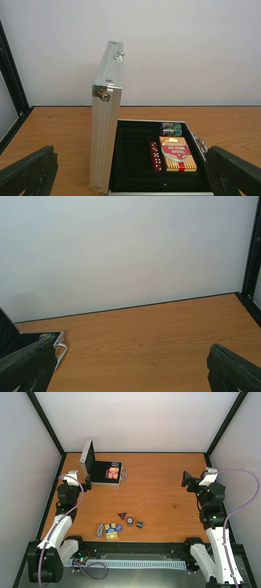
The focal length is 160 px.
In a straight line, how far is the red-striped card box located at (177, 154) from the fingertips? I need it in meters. 0.29
